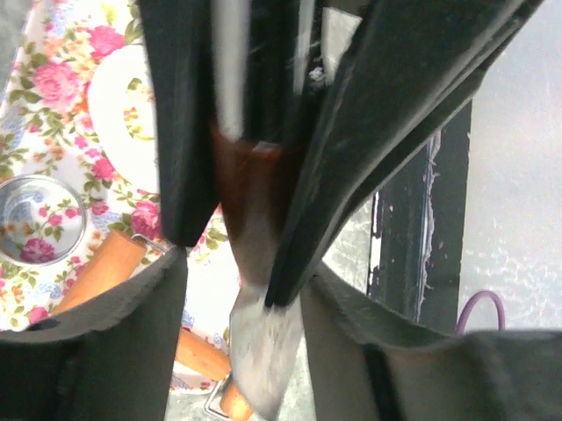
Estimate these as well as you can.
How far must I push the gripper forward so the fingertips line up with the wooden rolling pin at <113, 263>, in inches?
2.3 inches
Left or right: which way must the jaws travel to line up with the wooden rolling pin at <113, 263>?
Left
